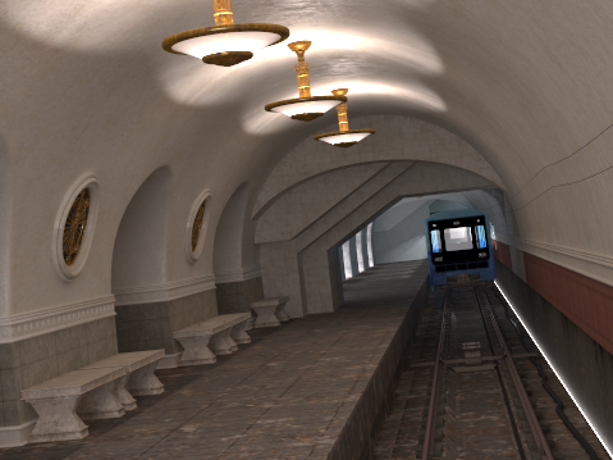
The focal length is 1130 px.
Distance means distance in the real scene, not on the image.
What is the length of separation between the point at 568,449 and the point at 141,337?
21.7 feet

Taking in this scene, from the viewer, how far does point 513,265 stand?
28220 millimetres

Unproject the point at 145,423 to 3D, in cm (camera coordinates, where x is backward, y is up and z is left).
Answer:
(-1153, -193, 162)

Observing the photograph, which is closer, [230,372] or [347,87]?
[230,372]

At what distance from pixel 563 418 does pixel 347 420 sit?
5.31 meters

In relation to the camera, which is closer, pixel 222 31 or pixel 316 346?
pixel 222 31

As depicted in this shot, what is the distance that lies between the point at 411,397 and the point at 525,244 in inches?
193

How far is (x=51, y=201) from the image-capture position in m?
11.7

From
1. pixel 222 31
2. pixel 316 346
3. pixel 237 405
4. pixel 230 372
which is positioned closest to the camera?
pixel 222 31

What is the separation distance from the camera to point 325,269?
25.7 metres

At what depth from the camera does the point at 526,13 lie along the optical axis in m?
7.54

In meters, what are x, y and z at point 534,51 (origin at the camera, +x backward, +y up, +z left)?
(-8.46, 1.33, -1.70)

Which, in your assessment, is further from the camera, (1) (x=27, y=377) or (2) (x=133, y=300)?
(2) (x=133, y=300)

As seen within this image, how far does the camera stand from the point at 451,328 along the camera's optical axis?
29894mm

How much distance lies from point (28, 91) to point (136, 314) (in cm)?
760

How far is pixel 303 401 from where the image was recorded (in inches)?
468

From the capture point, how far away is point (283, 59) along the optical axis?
1451cm

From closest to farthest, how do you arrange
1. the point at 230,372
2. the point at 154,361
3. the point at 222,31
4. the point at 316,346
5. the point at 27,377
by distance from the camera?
the point at 222,31 < the point at 27,377 < the point at 154,361 < the point at 230,372 < the point at 316,346

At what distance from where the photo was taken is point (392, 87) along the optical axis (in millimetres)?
17979

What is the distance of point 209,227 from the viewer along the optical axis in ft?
64.3

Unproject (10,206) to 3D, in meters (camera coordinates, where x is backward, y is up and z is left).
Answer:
(-10.70, 0.22, 2.80)

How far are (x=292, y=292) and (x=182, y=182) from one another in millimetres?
8575

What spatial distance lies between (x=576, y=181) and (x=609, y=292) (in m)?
1.15
